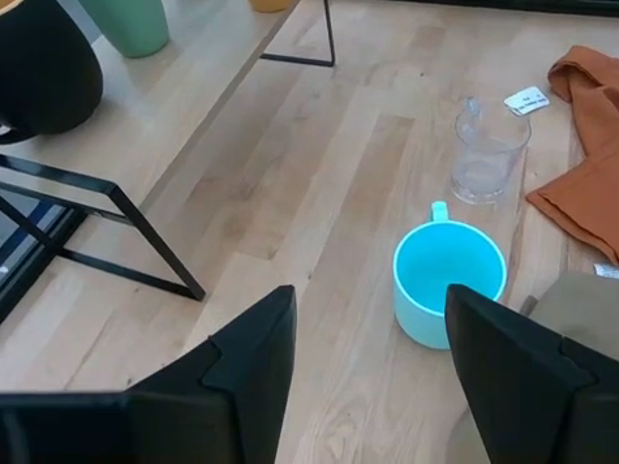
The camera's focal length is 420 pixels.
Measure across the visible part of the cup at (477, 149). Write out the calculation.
Actual span ~ 6.7 cm
Endpoints: (457, 139), (514, 167)
Span in pixels = sqrt((514 - 457)**2 + (167 - 139)**2) = 64 px
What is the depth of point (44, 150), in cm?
36.6
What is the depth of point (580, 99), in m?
0.52
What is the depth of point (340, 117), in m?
0.57
